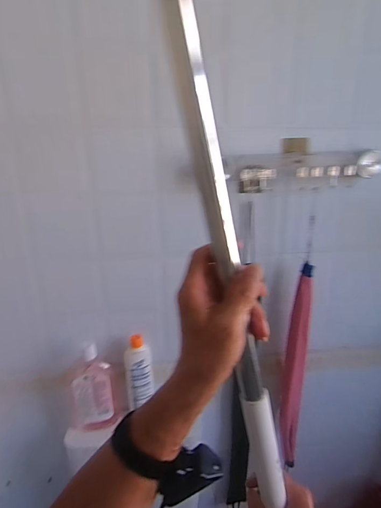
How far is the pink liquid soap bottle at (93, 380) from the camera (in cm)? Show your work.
Endpoints: (86, 342), (95, 429)
True span ≈ 22.7 cm
Span in pixels = √((95 − 86)² + (429 − 342)²) = 87 px
Focal length ≈ 340 px
Depth = focal length × true span ÷ span in pixels = 340 × 22.7 ÷ 87 = 88.7 cm
